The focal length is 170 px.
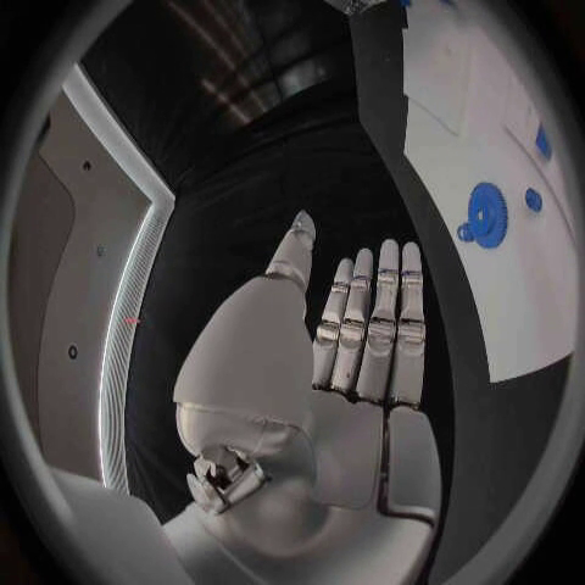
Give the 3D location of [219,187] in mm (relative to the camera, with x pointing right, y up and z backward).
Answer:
(-599, 687, -1150)

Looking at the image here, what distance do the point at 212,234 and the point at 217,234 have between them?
55 millimetres

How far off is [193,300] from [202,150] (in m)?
1.09

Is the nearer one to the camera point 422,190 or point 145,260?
point 422,190

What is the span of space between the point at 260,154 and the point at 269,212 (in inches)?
21.99

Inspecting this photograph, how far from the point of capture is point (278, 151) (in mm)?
1000

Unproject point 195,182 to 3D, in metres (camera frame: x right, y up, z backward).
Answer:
(-1.006, 0.910, -1.367)

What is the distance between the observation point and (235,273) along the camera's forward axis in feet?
2.69

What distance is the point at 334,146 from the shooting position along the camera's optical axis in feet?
2.75

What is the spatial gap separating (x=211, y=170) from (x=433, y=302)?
5.748 ft

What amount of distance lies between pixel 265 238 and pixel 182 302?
0.66m

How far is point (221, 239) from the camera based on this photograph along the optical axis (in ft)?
3.10

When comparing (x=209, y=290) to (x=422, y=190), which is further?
(x=209, y=290)

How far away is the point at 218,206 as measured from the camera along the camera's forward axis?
1065 millimetres

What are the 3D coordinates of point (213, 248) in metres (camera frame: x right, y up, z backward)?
(-0.504, 0.229, -0.950)

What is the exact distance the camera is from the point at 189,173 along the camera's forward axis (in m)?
1.29

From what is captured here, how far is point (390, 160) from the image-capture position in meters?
0.33

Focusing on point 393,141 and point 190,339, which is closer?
point 393,141

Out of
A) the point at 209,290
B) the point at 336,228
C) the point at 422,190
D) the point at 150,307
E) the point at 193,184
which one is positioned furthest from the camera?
the point at 193,184

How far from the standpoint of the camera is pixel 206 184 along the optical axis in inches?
50.21

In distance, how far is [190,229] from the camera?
3.746 feet

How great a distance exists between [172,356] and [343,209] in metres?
1.18

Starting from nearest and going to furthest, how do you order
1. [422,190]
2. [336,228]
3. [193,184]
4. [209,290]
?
[422,190], [336,228], [209,290], [193,184]
